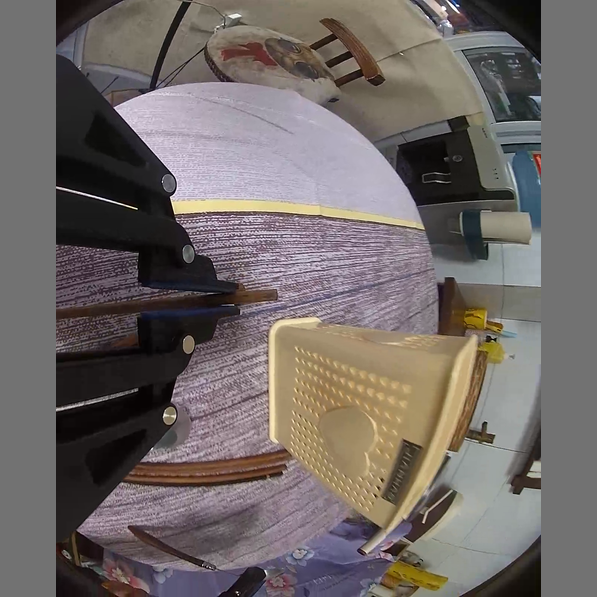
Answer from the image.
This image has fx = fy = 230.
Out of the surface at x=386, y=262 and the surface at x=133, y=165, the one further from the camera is the surface at x=386, y=262.
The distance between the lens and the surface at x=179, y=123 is 132 mm.
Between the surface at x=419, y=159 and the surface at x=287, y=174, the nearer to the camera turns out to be the surface at x=287, y=174.
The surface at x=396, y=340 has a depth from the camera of 123 mm.
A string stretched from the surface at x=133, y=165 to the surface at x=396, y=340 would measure 148 mm.
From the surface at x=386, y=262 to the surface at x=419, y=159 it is 631 mm.
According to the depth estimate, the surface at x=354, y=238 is 263 mm from the camera.
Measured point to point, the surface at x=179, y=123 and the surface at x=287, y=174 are 116 mm apart.
